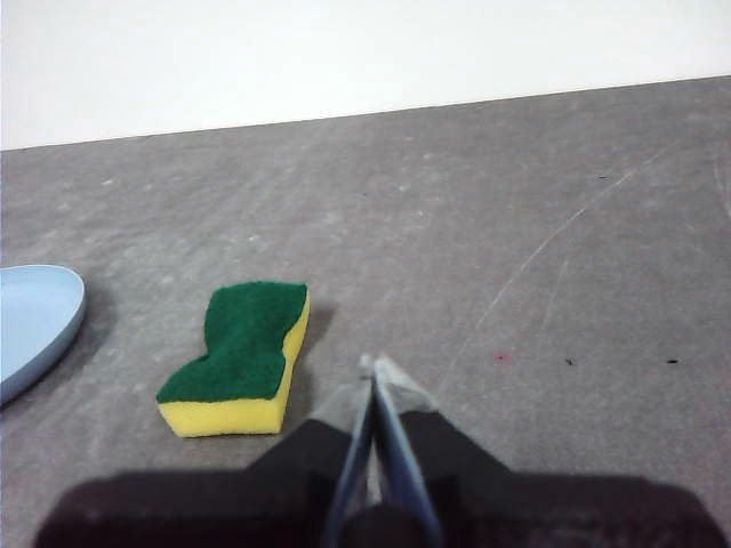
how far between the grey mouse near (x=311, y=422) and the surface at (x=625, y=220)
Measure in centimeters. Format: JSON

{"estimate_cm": null}

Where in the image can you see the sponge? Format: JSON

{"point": [241, 360]}

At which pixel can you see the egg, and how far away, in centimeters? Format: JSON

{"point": null, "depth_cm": null}

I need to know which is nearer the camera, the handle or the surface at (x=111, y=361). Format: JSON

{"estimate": null}

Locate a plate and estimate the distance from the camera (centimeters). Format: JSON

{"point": [34, 325], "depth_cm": 39.9}

